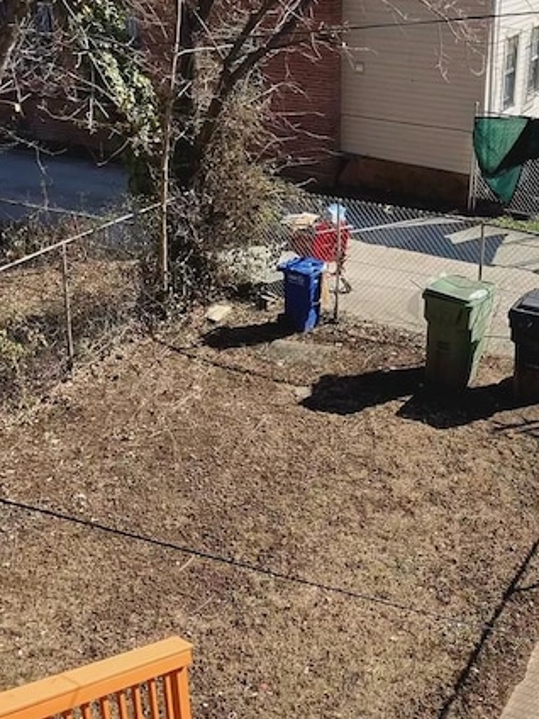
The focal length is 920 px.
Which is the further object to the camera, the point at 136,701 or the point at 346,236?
the point at 346,236

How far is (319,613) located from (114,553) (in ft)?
5.68

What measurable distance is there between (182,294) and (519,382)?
440 cm

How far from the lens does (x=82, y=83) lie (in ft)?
34.9

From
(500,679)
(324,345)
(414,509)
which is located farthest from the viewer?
(324,345)

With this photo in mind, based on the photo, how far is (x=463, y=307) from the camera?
30.3ft

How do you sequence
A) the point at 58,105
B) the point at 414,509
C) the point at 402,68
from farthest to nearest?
the point at 58,105 → the point at 402,68 → the point at 414,509

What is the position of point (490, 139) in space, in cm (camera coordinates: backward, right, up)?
(-1433, 352, 350)

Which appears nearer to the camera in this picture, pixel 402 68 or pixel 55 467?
pixel 55 467

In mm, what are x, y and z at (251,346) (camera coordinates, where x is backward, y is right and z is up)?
(-10874, -204, 158)

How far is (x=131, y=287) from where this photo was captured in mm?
11234

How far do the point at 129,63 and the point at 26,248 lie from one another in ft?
10.1

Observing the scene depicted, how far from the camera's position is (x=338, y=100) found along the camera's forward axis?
54.4ft

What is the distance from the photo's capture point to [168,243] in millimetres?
11442

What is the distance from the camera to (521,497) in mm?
8021

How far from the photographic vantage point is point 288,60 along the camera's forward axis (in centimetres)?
1669

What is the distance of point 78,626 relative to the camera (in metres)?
6.59

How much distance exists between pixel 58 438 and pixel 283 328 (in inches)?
135

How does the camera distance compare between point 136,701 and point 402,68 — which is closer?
point 136,701

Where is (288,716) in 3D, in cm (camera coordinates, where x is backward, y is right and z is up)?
(-585, 13, -224)

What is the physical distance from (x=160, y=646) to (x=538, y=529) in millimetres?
4173

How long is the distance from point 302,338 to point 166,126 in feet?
9.65

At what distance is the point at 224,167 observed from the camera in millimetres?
11552
